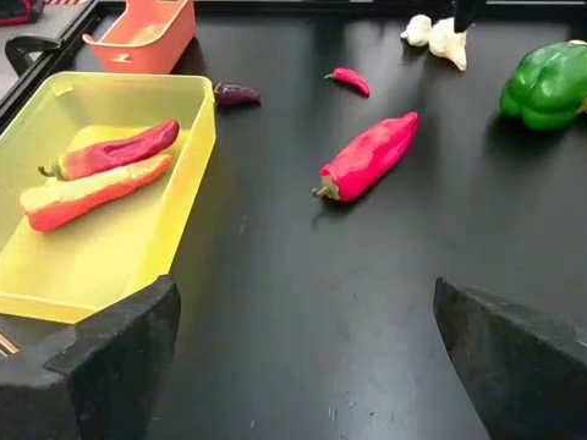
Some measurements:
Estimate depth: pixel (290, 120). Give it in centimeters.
45.0 centimeters

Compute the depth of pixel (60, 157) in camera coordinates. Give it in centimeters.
38.2 centimeters

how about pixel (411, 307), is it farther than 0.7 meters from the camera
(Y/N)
N

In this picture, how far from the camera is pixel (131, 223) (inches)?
14.7 inches

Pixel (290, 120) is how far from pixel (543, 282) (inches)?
11.4 inches

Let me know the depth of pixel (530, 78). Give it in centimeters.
39.2 centimeters

